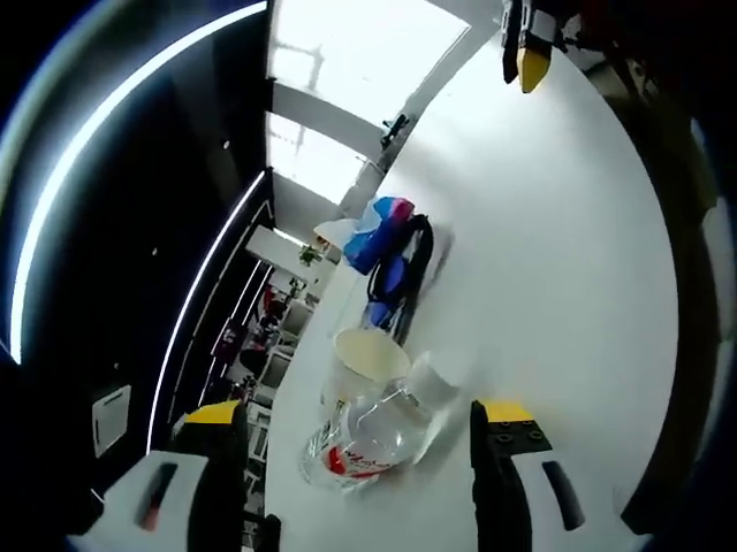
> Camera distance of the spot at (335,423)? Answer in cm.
It's roughly 16.4 centimeters from the lens.
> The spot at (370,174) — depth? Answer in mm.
Looks like 2668 millimeters.
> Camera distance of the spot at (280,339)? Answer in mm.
Somewhere near 2935 millimeters.
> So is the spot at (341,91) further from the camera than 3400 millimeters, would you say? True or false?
False
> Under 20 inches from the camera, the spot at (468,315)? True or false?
True
